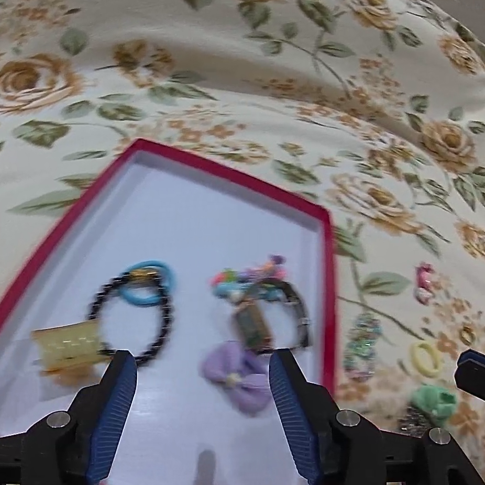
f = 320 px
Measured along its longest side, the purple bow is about 1.9 in.
